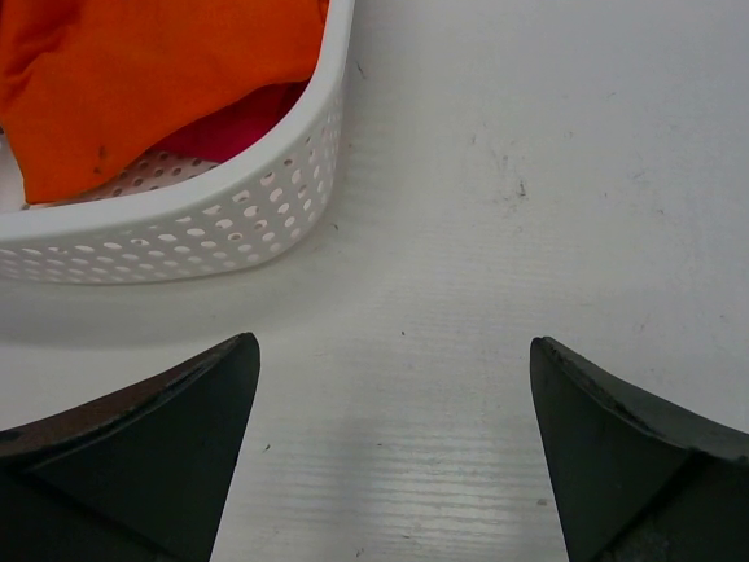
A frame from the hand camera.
Horizontally, the cloth @ (119, 57) is offset from the gripper to the left.
In this image, the depth of the cloth @ (119, 57) is roughly 0.27 m.
